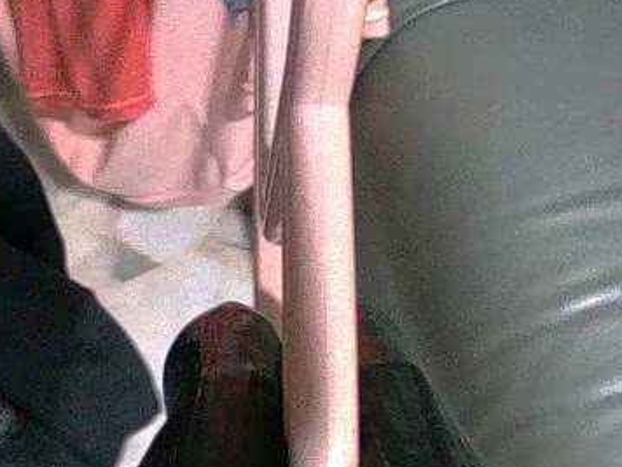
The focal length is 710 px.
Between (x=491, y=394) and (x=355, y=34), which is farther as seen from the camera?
(x=491, y=394)

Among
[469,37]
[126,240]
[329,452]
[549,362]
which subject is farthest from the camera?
[126,240]

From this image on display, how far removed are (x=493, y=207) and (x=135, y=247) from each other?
1.608 ft

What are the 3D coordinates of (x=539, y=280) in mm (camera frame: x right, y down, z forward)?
(118, 25, 387)

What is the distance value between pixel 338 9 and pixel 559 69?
1.333 ft

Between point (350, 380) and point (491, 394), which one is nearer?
point (350, 380)

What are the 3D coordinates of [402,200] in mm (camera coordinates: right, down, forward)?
(55, -20, 451)

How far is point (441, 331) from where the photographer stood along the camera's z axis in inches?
16.72

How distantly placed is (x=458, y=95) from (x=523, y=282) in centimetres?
11.9

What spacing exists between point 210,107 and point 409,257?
165 mm

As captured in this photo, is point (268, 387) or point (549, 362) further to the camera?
point (549, 362)

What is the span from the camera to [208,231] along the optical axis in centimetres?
81.9

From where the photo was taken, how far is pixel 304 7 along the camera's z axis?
0.069 metres

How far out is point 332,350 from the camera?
0.211ft

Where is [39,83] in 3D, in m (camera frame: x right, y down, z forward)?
(-0.204, -0.113, 0.522)

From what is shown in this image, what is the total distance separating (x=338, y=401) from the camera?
6.3 cm

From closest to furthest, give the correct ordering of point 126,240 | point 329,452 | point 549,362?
point 329,452 → point 549,362 → point 126,240

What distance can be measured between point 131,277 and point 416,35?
17.74 inches

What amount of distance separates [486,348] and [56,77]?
351mm

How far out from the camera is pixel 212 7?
423mm

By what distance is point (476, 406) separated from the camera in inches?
15.62

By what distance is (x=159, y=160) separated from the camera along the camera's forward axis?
547 millimetres

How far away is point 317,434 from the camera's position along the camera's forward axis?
2.46 inches
